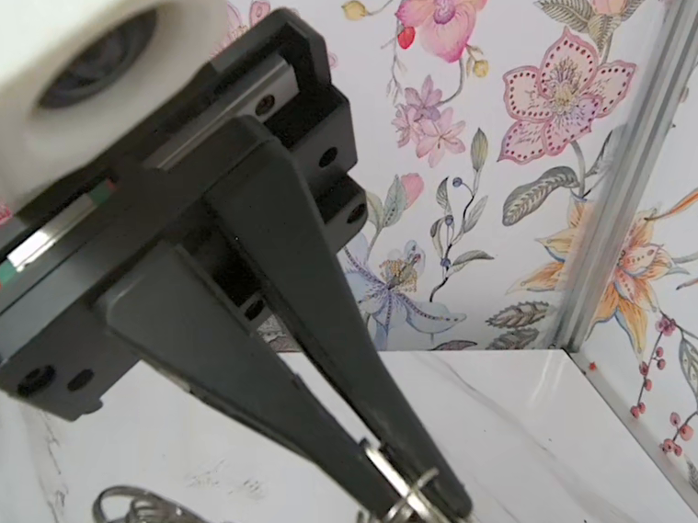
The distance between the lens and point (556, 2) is 655 mm.
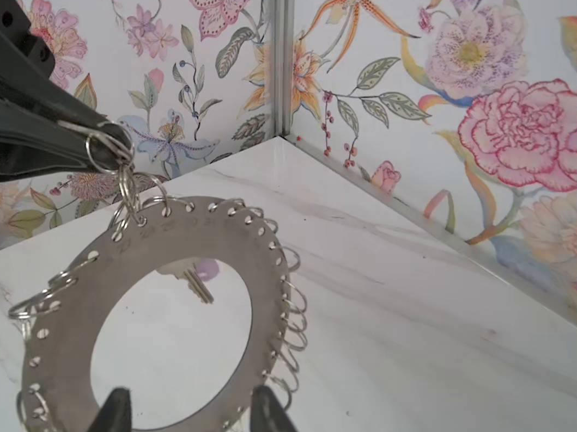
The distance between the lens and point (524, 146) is 549 mm.
